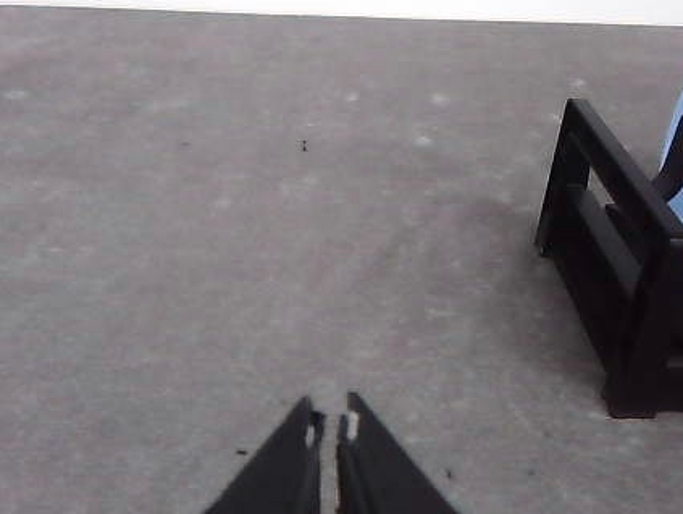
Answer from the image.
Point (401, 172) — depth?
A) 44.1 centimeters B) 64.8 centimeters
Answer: A
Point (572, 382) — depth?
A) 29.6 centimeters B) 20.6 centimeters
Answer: A
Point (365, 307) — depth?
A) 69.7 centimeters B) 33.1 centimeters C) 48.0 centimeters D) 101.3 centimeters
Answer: B
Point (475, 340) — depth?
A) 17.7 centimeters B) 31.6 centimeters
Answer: B
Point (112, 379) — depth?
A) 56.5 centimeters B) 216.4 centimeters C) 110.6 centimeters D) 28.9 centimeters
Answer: D
